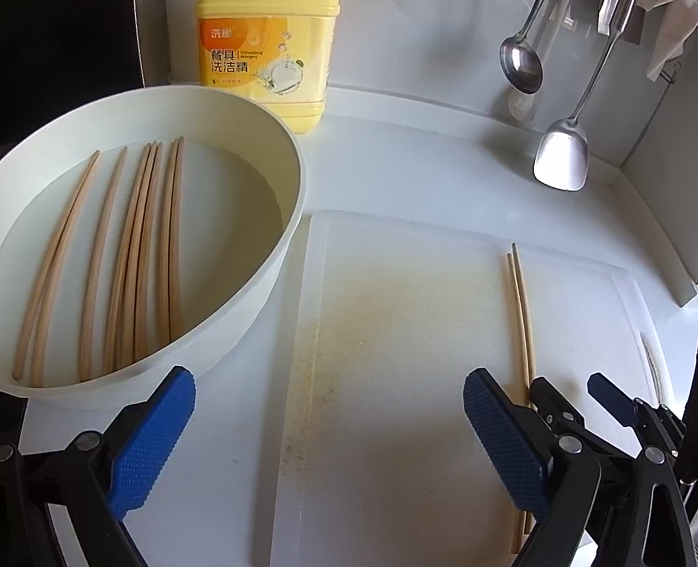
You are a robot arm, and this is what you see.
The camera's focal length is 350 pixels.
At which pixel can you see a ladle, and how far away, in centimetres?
(521, 61), 29 centimetres

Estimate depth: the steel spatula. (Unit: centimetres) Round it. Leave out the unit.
37

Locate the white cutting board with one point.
(386, 348)

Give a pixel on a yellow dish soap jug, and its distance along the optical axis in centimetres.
(268, 39), 26 centimetres

